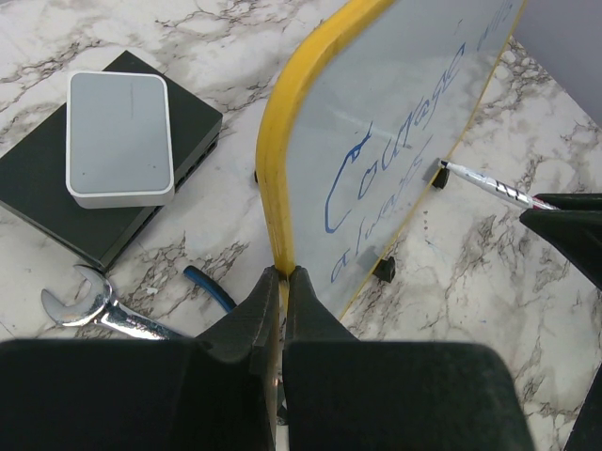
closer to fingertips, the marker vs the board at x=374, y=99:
the board
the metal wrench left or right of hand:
left
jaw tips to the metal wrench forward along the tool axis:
5.6 cm
